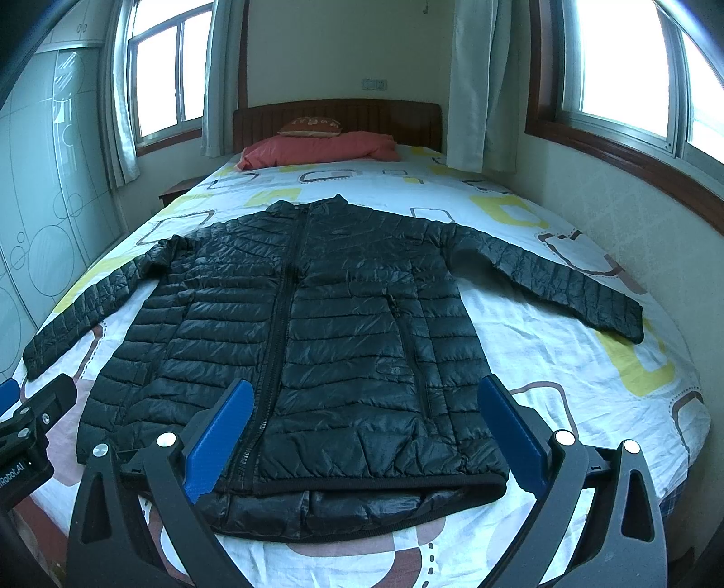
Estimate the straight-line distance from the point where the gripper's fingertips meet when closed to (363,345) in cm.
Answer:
19.2

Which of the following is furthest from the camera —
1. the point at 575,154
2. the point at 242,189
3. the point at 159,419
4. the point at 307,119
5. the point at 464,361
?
the point at 307,119

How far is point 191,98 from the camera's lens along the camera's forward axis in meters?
1.418

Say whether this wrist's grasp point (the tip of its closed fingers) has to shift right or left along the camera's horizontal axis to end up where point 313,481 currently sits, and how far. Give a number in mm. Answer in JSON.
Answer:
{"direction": "left", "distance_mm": 40}

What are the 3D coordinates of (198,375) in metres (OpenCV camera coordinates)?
(-0.189, 0.083, 0.265)

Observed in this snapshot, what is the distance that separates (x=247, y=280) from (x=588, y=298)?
581mm

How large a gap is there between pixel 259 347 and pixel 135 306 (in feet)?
0.944

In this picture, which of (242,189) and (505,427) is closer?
(505,427)

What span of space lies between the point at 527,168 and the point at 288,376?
3.592 ft

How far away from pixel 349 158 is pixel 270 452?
1400mm

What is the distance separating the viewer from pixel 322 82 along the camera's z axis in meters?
1.474

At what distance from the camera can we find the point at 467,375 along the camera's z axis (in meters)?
0.293

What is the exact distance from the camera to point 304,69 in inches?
54.93

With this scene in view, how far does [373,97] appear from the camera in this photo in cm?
157.7

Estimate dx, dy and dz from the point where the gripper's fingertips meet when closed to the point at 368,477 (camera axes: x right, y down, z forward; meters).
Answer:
(0.001, 0.094, 0.048)

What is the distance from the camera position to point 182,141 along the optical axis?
5.016 ft

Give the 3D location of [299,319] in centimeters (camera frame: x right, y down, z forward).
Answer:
(-8.7, 2.3, 35.6)

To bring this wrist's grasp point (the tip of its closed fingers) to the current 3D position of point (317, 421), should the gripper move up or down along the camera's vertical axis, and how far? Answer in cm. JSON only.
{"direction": "down", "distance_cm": 6.6}

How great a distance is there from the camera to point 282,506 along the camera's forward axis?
15.5 centimetres

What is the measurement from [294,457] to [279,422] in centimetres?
4.4

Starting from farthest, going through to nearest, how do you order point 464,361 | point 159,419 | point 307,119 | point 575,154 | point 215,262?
point 307,119
point 575,154
point 215,262
point 464,361
point 159,419

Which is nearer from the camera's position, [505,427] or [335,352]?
[505,427]

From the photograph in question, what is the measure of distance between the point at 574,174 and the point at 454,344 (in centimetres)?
77.6

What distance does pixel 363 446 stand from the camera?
0.199 metres

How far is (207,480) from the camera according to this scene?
0.063 m

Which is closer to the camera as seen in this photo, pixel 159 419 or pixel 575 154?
pixel 159 419

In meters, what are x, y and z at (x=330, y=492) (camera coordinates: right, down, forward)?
(-0.026, 0.138, 0.167)
